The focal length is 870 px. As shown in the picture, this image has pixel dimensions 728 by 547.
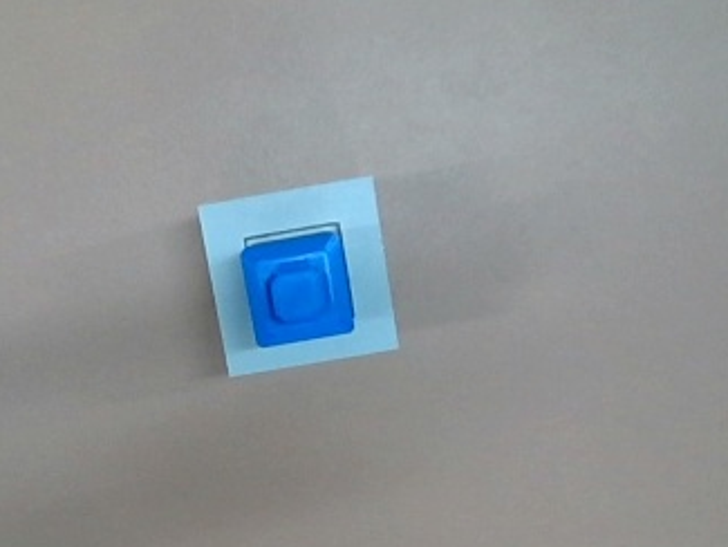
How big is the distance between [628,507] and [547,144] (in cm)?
23.7

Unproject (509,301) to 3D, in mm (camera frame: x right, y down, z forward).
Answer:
(90, 18, 543)

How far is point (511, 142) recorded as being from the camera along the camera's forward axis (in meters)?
0.539

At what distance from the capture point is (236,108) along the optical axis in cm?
52.7

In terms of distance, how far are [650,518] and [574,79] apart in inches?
11.10

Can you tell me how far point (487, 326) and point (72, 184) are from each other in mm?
267

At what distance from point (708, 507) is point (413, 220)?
26.9 cm

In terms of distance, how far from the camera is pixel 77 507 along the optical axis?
0.530 meters

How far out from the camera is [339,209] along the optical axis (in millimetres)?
473

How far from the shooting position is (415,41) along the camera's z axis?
0.532 meters

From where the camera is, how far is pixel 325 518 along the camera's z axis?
21.29 inches

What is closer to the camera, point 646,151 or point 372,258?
point 372,258

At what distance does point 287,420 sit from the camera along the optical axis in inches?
21.12

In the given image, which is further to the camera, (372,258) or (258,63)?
(258,63)

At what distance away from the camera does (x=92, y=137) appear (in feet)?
1.711

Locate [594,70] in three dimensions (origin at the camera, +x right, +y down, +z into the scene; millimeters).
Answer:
(138, -120, 540)

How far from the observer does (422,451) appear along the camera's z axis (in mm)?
543

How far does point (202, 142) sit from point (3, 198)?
12.5 centimetres

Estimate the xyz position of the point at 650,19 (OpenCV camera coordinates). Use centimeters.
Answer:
(17.0, -15.0, 54.1)

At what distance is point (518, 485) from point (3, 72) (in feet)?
1.327
